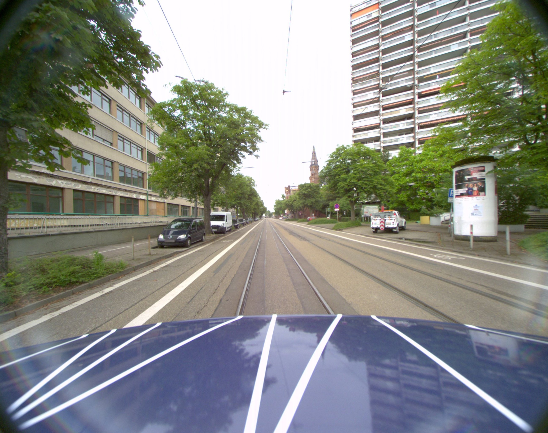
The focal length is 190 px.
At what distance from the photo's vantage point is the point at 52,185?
54.5 feet

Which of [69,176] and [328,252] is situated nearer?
[328,252]

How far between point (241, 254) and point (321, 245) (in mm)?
4848

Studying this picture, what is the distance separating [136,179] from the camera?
29624mm

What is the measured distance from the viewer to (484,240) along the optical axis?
9287mm

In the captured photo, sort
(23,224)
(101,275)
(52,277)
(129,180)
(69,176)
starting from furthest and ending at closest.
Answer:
(129,180)
(69,176)
(23,224)
(101,275)
(52,277)

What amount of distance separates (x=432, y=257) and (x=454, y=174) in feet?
18.6

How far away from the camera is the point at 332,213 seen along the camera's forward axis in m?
50.4

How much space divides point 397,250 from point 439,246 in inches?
112

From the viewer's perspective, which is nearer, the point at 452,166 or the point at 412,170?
the point at 452,166

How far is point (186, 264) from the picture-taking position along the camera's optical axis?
746 cm

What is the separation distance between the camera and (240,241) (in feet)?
45.5

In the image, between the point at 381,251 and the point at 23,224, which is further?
the point at 23,224

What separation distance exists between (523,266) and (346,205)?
123 ft

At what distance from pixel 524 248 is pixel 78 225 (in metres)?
31.4

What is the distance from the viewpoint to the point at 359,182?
24.1 metres

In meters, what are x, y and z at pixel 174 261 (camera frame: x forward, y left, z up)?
(8.20, 4.29, -1.83)

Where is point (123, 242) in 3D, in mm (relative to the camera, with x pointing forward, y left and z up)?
(12613, 9902, -1572)

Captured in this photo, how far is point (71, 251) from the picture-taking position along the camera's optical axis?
922 cm

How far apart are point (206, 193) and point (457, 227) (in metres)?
17.4

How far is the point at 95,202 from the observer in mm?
21010

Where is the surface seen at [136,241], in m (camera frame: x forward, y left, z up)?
(13.81, 9.96, -1.65)

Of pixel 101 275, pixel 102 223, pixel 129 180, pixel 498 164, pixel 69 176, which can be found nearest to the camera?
pixel 101 275
